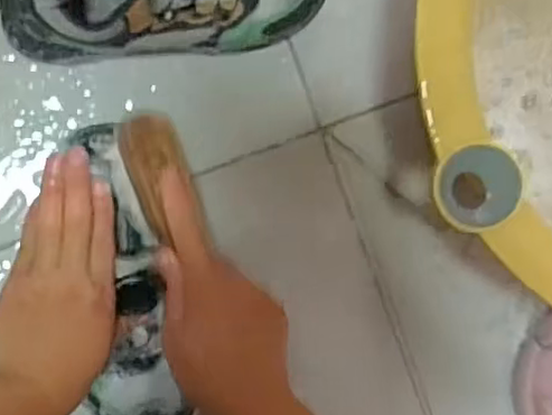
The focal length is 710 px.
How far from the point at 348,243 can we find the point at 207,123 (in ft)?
0.451

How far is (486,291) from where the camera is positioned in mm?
560

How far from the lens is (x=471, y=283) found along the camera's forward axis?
1.834ft

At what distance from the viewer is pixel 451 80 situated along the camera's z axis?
16.52 inches

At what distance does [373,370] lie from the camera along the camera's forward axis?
552mm

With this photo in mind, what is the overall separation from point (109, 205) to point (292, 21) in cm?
17.9

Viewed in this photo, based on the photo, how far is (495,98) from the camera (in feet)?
1.642

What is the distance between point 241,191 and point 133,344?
0.141m

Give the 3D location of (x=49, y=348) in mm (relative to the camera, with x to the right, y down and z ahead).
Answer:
(-136, 85, 414)

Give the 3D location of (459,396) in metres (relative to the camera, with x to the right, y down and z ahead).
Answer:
(0.132, 0.139, 0.563)

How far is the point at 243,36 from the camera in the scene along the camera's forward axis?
480 mm

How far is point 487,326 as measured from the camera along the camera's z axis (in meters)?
0.565

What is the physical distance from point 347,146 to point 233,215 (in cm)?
9.8

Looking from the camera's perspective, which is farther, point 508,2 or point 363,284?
point 363,284

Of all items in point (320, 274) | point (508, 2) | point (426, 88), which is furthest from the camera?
point (320, 274)

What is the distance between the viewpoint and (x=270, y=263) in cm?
54.4

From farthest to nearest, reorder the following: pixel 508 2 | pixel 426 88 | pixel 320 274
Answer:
pixel 320 274 > pixel 508 2 > pixel 426 88

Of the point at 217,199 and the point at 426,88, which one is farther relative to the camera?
the point at 217,199

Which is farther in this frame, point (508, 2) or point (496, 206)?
point (508, 2)

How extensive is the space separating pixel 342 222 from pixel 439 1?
18.8 cm

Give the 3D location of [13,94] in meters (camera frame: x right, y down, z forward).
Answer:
(-0.189, -0.082, 0.487)

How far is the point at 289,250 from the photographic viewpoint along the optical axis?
544 mm

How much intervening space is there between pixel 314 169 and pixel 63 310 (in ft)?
0.708
